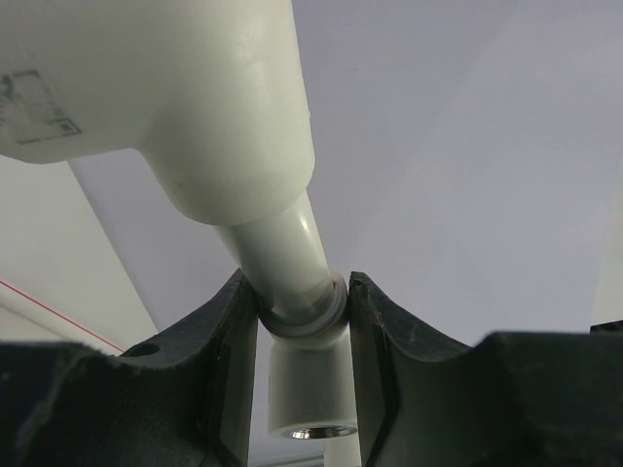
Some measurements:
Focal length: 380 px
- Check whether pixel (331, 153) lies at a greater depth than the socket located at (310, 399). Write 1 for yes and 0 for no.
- 1
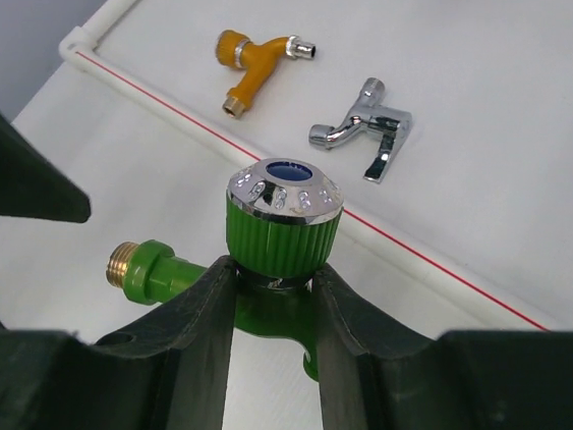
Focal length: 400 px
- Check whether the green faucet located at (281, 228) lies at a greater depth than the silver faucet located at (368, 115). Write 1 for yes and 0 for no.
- 0
